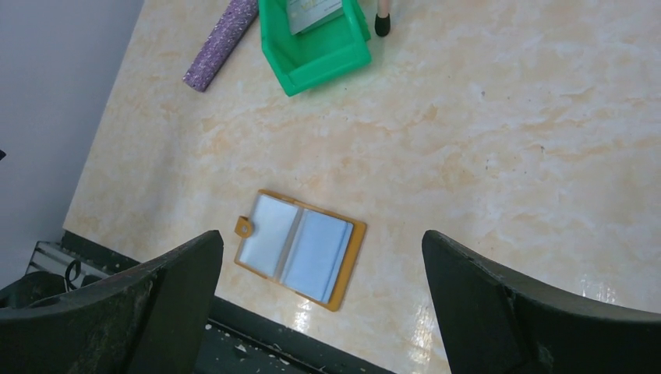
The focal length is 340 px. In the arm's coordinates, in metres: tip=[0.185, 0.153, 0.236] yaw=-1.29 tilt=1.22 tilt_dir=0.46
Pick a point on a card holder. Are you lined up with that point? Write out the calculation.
Card holder: at (299, 247)
Where the gripper would land if lowered vertically: (423, 271)
Gap right in the picture ≈ -0.141 m
Gap up in the picture ≈ 0.031 m
Picture right, in the arm's axes = (cos(yaw), sin(yaw)) = (cos(-1.29), sin(-1.29)) = (0.277, -0.961)
Picture up, in the arm's axes = (-sin(yaw), cos(yaw)) = (0.961, 0.277)
Move = gap right × picture right + gap up × picture up = -0.141 × (0.277, -0.961) + 0.031 × (0.961, 0.277) = (-0.009, 0.144) m
New position = tip + move = (0.185, 0.153) + (-0.009, 0.144) = (0.176, 0.297) m
Length of the move = √((-0.009)² + 0.144²) = 0.144 m
Lined up (within 0.02 m)? 0.144 ≥ 0.02, so no
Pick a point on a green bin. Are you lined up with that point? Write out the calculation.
Green bin: at (343, 37)
Where the gripper would land if lowered vertically: (423, 271)
Gap right in the picture ≈ -0.080 m
Gap up in the picture ≈ 0.314 m
Picture right, in the arm's axes = (cos(yaw), sin(yaw)) = (cos(-1.29), sin(-1.29)) = (0.277, -0.961)
Picture up, in the arm's axes = (-sin(yaw), cos(yaw)) = (0.961, 0.277)
Move = gap right × picture right + gap up × picture up = -0.080 × (0.277, -0.961) + 0.314 × (0.961, 0.277) = (0.280, 0.164) m
New position = tip + move = (0.185, 0.153) + (0.280, 0.164) = (0.465, 0.317) m
Length of the move = √(0.280² + 0.164²) = 0.324 m
Lined up (within 0.02 m)? 0.324 ≥ 0.02, so no
